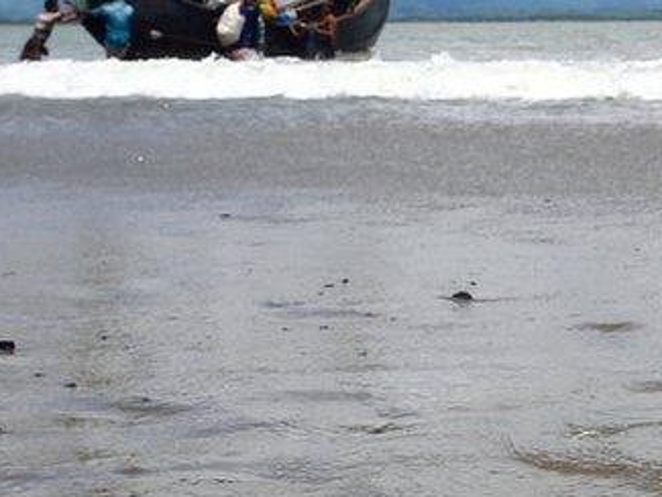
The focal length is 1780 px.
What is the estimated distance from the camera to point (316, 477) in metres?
2.69

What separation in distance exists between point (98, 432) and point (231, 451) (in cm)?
28

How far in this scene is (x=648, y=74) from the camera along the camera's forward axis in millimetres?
16425

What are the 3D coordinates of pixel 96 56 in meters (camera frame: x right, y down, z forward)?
(-4.84, -4.03, 37.96)

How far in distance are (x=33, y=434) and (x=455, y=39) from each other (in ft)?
160

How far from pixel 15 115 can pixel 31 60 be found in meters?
10.8

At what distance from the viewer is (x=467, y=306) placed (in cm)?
430

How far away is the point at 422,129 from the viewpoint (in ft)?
37.3

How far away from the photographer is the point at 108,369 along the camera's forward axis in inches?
143

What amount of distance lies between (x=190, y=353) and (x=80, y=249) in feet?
6.42

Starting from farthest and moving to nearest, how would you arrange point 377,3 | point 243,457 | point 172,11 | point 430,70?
point 377,3 → point 172,11 → point 430,70 → point 243,457

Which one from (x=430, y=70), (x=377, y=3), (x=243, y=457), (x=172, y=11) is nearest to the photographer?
(x=243, y=457)

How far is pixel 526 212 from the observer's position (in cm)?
641

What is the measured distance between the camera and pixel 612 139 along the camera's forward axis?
10126 millimetres

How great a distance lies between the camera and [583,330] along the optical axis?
3942 mm

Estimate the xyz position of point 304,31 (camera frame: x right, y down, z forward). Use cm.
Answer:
(-41, -344, 2843)

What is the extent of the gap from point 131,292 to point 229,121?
27.0ft

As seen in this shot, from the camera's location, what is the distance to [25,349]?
3888mm

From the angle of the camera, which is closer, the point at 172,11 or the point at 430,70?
the point at 430,70

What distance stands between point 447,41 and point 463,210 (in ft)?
141

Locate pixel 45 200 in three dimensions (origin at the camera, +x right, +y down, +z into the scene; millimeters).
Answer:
(-1128, -194, 7320)

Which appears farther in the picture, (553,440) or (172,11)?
(172,11)

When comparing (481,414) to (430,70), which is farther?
(430,70)
